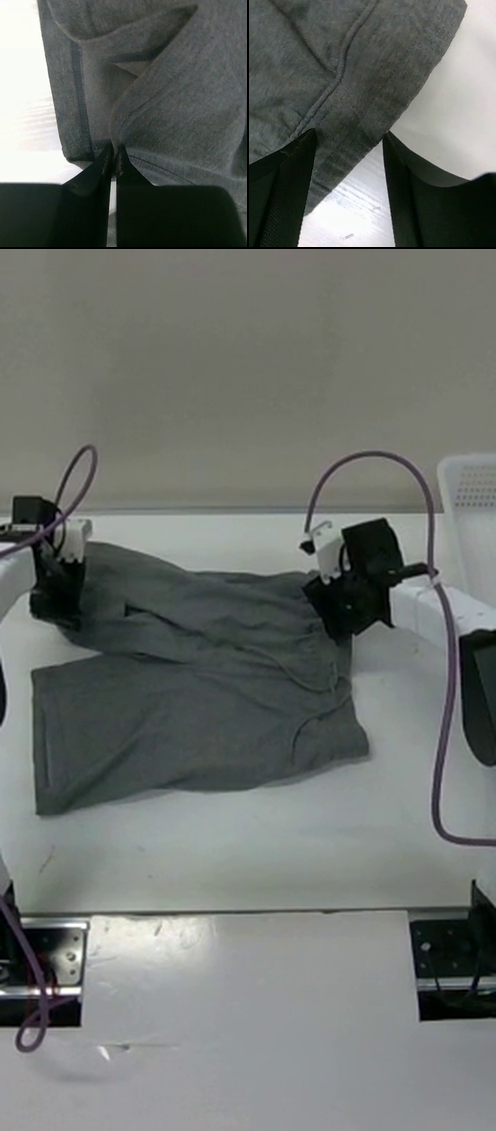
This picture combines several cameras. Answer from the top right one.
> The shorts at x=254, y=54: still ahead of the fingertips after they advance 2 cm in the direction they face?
Yes
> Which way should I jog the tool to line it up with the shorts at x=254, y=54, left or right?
Left
